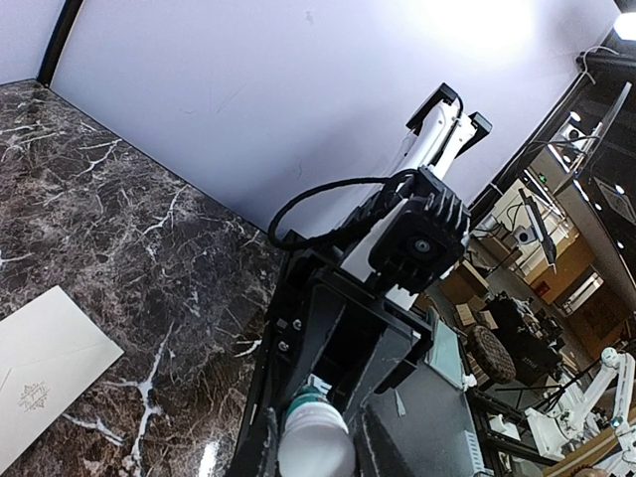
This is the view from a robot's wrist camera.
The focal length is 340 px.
range to point [446, 121]: 39.4 cm
farther from camera (point [544, 368] vs point [140, 164]): Point [544, 368]
depth at point [182, 78]: 60.9 cm
point [46, 112] distance from lens: 49.1 cm
measured depth of point [93, 195]: 44.5 cm
